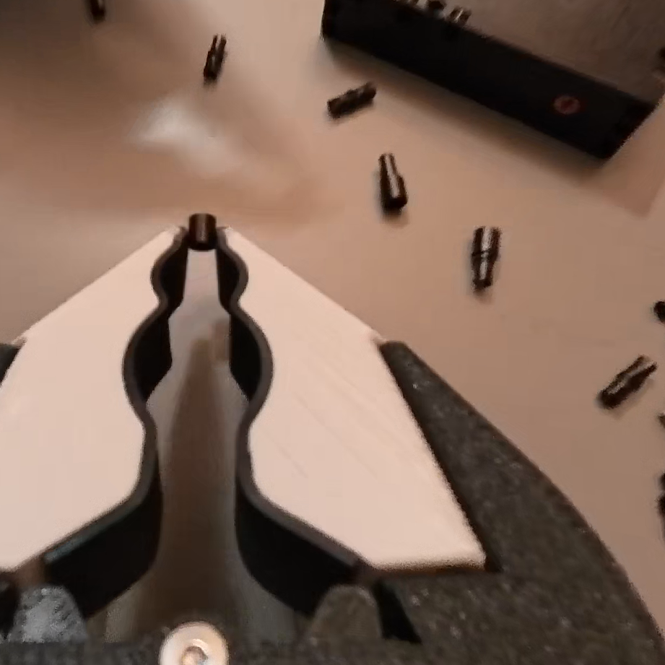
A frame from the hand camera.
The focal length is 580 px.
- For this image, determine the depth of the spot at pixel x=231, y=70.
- 0.198 metres
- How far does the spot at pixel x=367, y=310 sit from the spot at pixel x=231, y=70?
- 0.100 metres
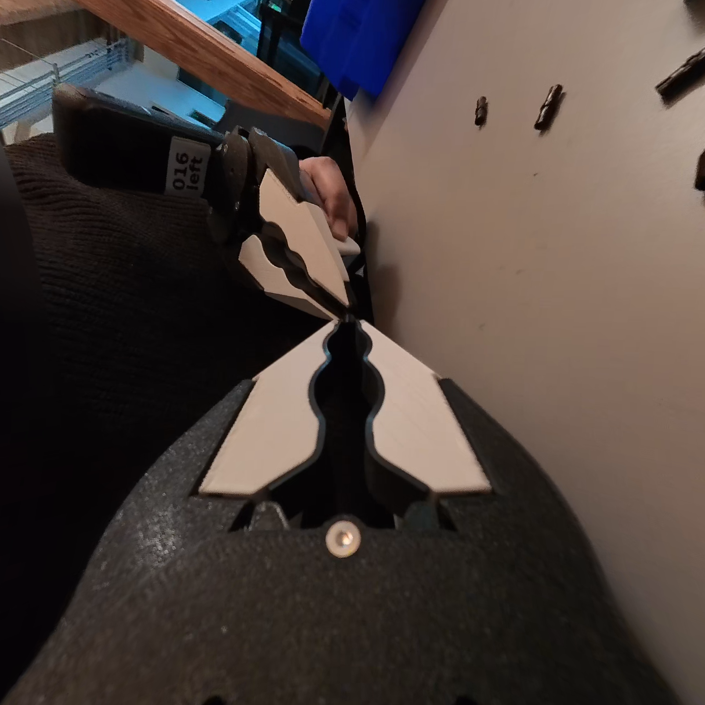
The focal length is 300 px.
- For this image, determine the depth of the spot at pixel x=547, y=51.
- 0.142 metres
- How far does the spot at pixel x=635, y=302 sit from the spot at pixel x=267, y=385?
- 0.112 metres
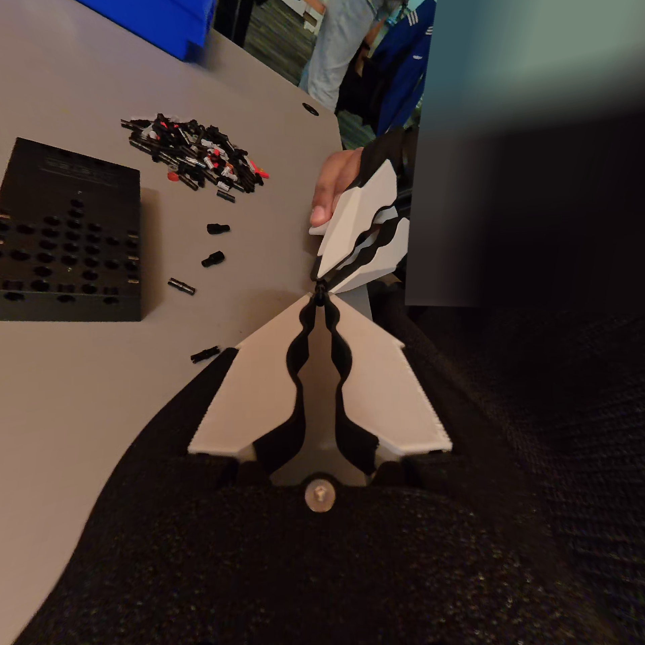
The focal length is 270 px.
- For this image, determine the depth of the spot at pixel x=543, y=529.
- 0.051 metres
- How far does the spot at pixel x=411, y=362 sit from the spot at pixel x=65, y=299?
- 0.156 metres
